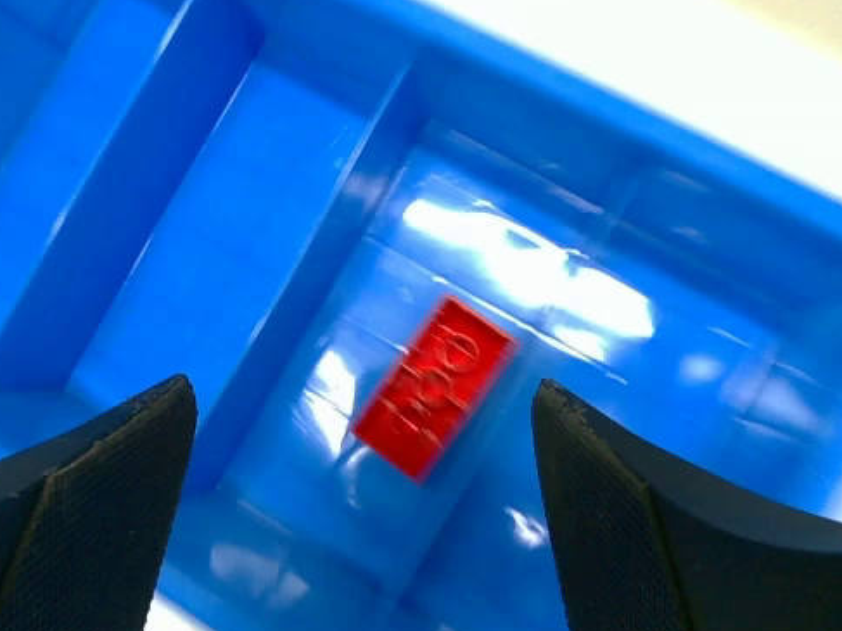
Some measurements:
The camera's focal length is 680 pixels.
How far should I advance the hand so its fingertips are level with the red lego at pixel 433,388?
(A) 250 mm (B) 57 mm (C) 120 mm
B

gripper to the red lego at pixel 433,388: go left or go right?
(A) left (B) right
B

